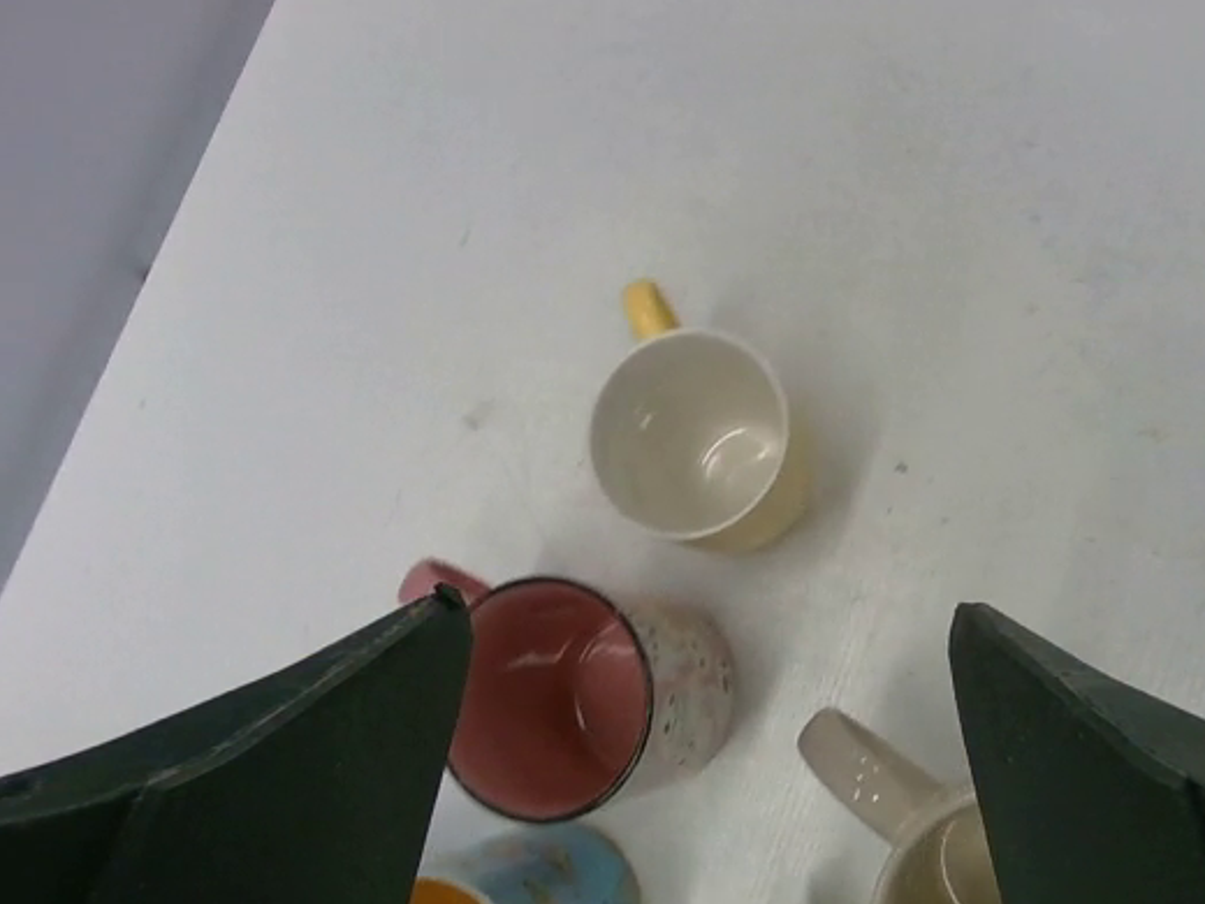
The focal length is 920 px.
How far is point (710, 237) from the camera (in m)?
0.46
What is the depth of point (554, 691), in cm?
41.1
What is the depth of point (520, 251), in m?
0.48
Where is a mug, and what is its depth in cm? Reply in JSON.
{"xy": [596, 696], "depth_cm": 42.5}
